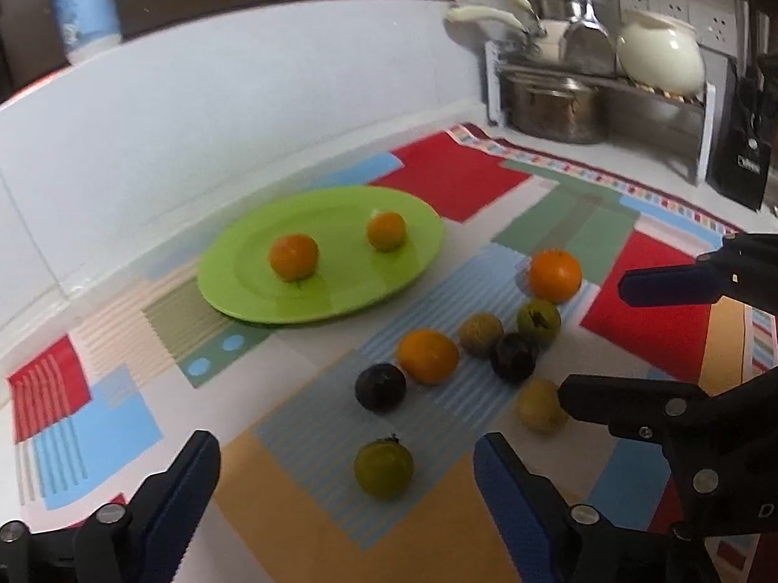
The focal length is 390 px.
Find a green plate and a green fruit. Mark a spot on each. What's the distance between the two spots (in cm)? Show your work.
Green plate: pixel (352, 277), depth ≈ 30.3 cm
Green fruit: pixel (383, 464), depth ≈ 16.5 cm
Difference across the image ≈ 10.3 cm
Depth difference = 30.3 - 16.5 = 13.8 cm
Distance = sqrt(difference across the image^2 + depth difference^2) = sqrt(10.3^2 + 13.8^2) = 17.2 cm
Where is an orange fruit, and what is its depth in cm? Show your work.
Location: (426, 354)
Edge pixels: (404, 336), (450, 374)
Size in the image = sqrt((450 - 404)^2 + (374 - 336)^2) = 60 px
Real size ≈ 3.3 cm
Depth = focal length * real size / size in the image = 390 * 3.3 / 60 = 21.4 cm
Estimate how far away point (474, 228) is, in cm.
33.9
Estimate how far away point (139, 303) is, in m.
0.33
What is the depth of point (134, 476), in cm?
20.3
